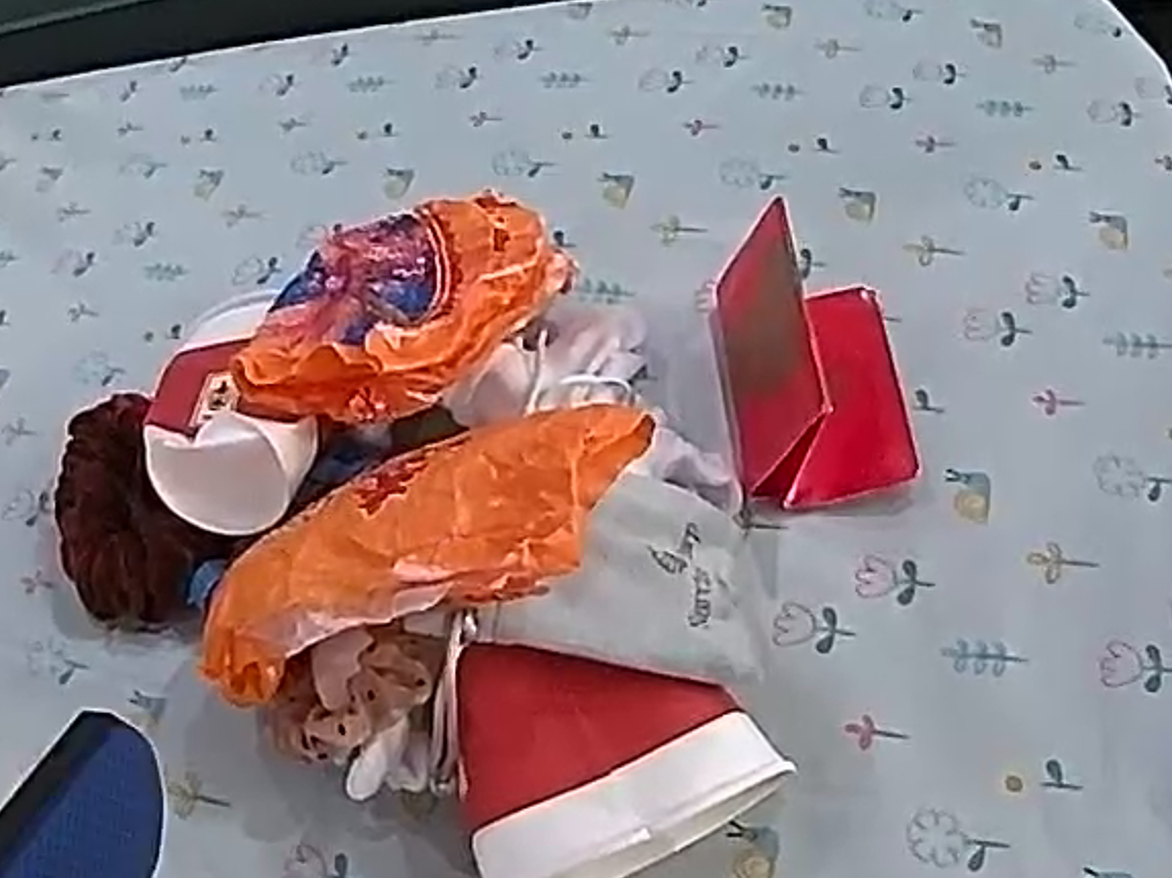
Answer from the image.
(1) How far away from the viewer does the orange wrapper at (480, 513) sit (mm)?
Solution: 310 mm
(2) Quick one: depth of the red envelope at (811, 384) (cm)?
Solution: 36.4 cm
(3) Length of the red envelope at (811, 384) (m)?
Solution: 0.100 m
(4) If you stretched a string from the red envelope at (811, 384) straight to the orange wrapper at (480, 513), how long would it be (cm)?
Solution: 10.8 cm
